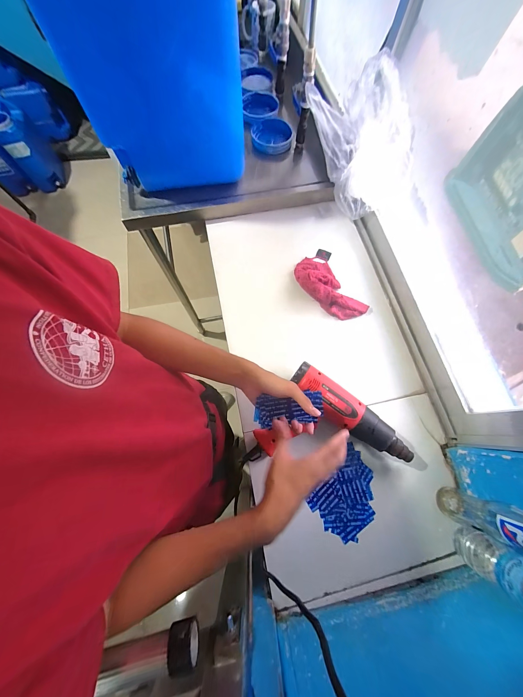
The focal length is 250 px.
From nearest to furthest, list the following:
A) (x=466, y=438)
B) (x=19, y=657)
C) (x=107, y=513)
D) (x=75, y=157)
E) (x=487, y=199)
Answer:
(x=19, y=657)
(x=107, y=513)
(x=487, y=199)
(x=466, y=438)
(x=75, y=157)

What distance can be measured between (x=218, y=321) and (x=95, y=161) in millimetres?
1707

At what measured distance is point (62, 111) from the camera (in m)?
1.803

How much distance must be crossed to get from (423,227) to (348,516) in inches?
24.12

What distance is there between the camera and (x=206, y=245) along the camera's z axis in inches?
69.44

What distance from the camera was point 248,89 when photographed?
32.04 inches

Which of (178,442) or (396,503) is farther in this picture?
(396,503)

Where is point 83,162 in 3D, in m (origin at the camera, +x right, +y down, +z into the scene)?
(-1.338, -1.400, 1.847)

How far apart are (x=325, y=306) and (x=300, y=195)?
13.21 inches

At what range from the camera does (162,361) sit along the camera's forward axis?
39.8cm

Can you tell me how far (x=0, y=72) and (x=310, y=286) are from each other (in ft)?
8.795

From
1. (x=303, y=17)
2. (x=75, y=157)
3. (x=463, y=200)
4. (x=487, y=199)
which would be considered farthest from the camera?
(x=75, y=157)

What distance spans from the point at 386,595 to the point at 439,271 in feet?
2.070

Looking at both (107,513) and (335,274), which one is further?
(335,274)

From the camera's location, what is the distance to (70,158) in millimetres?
1872

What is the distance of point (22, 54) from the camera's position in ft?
4.351

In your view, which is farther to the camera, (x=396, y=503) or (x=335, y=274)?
(x=335, y=274)

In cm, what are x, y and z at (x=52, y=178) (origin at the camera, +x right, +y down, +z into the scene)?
(-147.0, -120.0, 172.8)

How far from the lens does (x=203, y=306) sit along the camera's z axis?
1577 millimetres

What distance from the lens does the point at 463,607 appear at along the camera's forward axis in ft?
1.250

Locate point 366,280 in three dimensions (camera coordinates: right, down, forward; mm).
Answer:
(283, -182, 660)

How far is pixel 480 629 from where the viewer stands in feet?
1.109

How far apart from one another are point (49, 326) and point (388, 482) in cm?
60.5
